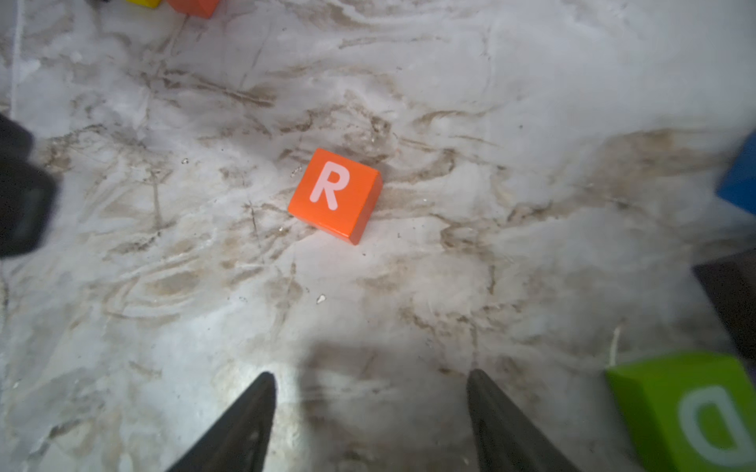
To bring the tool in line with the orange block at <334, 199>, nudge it left.
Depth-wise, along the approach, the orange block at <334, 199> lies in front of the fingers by 4 cm.
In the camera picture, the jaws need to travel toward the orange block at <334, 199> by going up.
